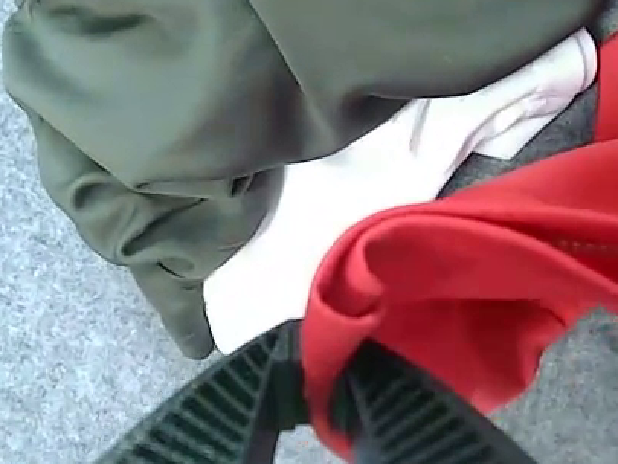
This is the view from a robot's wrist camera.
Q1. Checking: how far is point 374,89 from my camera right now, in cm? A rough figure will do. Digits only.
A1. 20

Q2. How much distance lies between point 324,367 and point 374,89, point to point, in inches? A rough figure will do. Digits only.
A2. 4

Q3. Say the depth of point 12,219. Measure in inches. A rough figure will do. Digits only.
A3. 12

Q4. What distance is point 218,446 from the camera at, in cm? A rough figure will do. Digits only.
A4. 10

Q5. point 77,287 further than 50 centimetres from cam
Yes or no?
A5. no

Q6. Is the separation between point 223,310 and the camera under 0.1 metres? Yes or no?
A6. no

